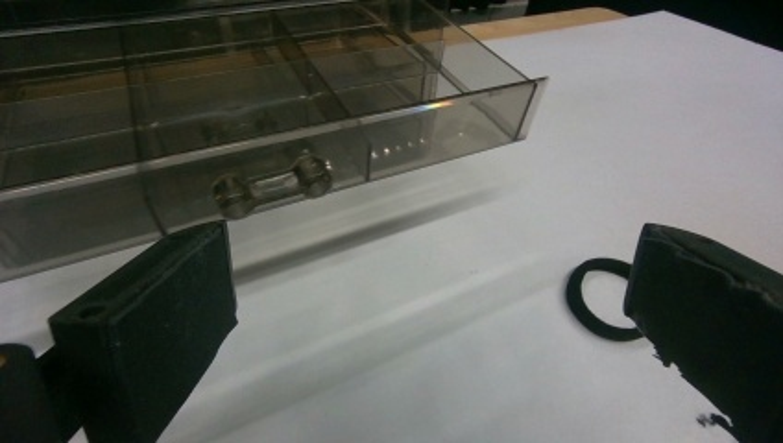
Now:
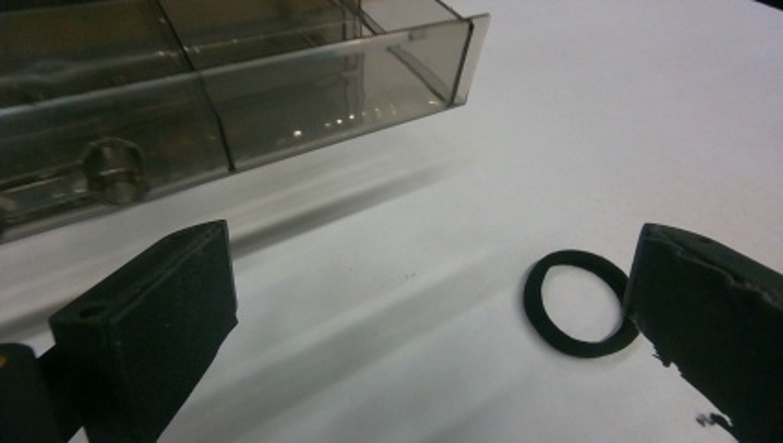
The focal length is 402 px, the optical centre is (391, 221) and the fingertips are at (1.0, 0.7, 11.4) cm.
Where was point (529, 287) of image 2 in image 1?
[571, 285]
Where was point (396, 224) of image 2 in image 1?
[460, 232]
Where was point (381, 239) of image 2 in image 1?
[448, 243]
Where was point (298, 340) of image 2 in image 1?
[374, 321]
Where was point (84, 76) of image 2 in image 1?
[253, 112]
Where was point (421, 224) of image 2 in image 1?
[481, 233]
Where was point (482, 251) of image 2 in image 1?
[531, 256]
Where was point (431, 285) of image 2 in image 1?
[490, 280]
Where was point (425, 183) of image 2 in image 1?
[483, 201]
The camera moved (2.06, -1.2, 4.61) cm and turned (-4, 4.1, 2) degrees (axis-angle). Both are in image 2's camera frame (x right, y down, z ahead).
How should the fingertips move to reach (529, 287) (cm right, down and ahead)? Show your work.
In image 1: (571, 285)
Lens distortion: small
With the camera's turn undone = (571, 285) rotated by (4, -4.1, -2) degrees = (538, 249)
Shift in y = 249 - 287 = -38 px
Pixels from centre = 249 - 221 = 28 px
Depth = (focal length * move down - pixels from centre * move ahead) / shift = (402 * (-1.2) - 28 * 4.61) / (-38) = (-482.4 - 129.08) / (-38) = -611.48 / (-38) = 16.1 cm
Right of the camera = (x - centre x) * depth / focal length = (529 - 391) * 16.1 / 402 = 5.5 cm
Down from the camera = (y - centre y) * depth / focal length = (287 - 221) * 16.1 / 402 = 2.6 cm
Offset = (right, down, depth) - fingertips = (5.5, 2.6, 16.1) - (1.0, 0.7, 11.4) = (4.5, 1.9, 4.7) cm
If I closed now, would that point be between the fingertips? no
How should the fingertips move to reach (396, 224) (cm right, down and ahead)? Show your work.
In image 1: (460, 232)
Lens distortion: small
With the camera's turn undone = (460, 232) rotated by (4, -4.1, -2) degrees = (431, 202)
Shift in x = 431 - 396 = 35 px
Pixels from centre = 431 - 391 = 40 px
Depth = (focal length * move right - pixels from centre * move ahead) / shift = (402 * 2.06 - 40 * 4.61) / 35 = (828.12 - 184.4) / 35 = 643.72 / 35 = 18.4 cm
Right of the camera = (x - centre x) * depth / focal length = (396 - 391) * 18.4 / 402 = 0.2 cm
Down from the camera = (y - centre y) * depth / focal length = (224 - 221) * 18.4 / 402 = 0.1 cm
Offset = (right, down, depth) - fingertips = (0.2, 0.1, 18.4) - (1.0, 0.7, 11.4) = (-0.8, -0.6, 7.0) cm
If I closed now, would that point be between the fingertips? no
